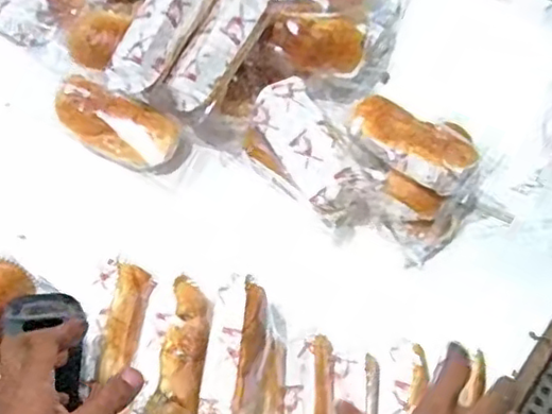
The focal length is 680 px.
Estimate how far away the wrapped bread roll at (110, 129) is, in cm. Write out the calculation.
Opposite edges: (55, 99), (176, 153)
Actual span ≈ 14.5 cm
Span in the image = √((176 - 55)² + (153 - 99)²) = 133 px
Depth = focal length · actual span / span in the image = 680 · 14.5 / 133 = 74.1 cm
